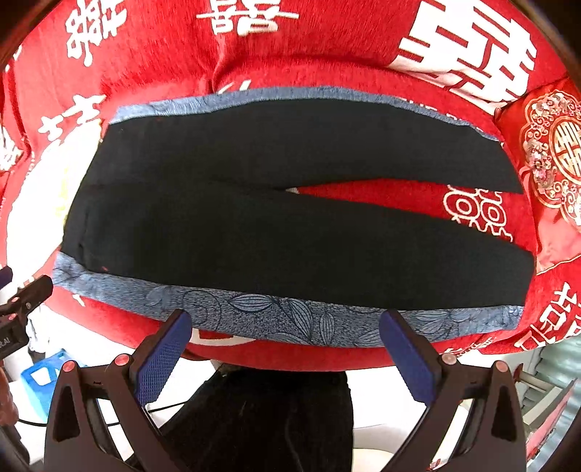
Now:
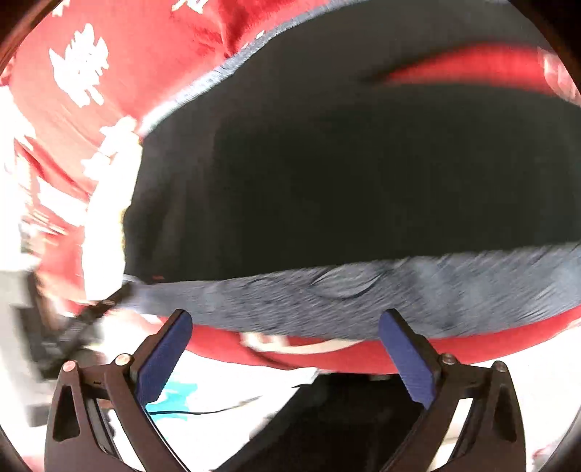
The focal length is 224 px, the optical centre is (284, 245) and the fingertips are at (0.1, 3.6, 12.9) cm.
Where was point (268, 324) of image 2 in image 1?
[195, 321]
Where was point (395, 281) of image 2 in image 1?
[280, 307]
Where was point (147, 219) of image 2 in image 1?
[99, 211]
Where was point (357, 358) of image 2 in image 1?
[247, 353]
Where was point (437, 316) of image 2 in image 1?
[302, 331]
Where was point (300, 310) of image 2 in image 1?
[220, 314]
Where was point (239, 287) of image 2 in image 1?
[180, 292]
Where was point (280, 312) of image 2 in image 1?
[205, 314]
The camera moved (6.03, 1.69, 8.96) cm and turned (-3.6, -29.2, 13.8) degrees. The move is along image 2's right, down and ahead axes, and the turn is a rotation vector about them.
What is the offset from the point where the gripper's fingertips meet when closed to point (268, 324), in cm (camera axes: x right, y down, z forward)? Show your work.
In image 1: (195, 321)
Lens distortion: too large to triangulate
Depth ~ 18.1 cm
Right of the camera ~ -1.3 cm
Down from the camera ~ 6.7 cm
From the fingertips = (right, down, depth) - fingertips = (-1.3, 6.7, 18.1) - (0.1, 3.6, 12.9) = (-1.4, 3.1, 5.2) cm
Between the fingers? no
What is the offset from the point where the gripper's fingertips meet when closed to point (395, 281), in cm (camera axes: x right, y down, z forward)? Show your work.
In image 1: (280, 307)
Lens distortion: too large to triangulate
Depth ~ 12.4 cm
Right of the camera ~ 6.9 cm
Down from the camera ~ 2.2 cm
From the fingertips = (right, down, depth) - fingertips = (6.9, 2.2, 12.4) - (0.1, 3.6, 12.9) = (6.8, -1.4, -0.5) cm
Between the fingers? no
